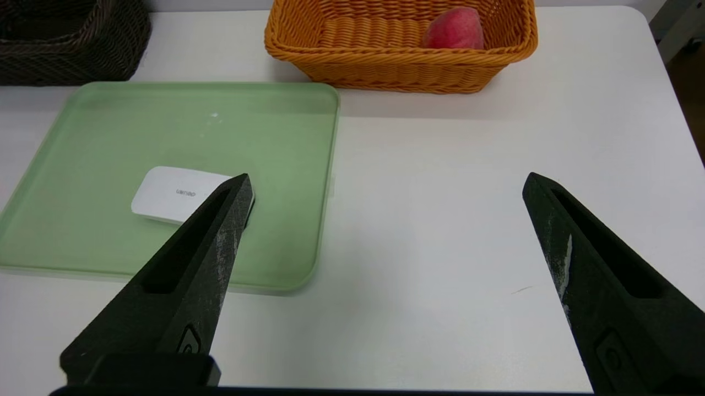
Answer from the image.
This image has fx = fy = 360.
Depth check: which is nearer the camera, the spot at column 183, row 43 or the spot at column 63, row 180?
The spot at column 63, row 180.
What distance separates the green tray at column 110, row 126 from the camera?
Roughly 47.3 centimetres.
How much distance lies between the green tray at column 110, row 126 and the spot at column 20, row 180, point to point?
Roughly 12.2 centimetres.
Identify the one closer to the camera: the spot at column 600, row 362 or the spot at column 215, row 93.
The spot at column 600, row 362.
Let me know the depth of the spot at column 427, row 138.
Roughly 42.4 centimetres.
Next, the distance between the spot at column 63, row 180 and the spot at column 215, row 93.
Roughly 21.5 centimetres.
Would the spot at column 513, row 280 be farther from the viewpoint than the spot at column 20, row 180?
Nope.
